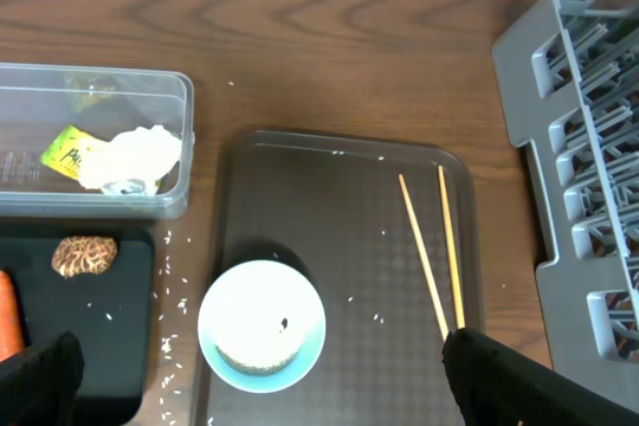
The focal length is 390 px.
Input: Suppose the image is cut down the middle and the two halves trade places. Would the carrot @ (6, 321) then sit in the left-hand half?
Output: no
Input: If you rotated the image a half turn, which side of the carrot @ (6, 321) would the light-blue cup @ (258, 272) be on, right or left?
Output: left
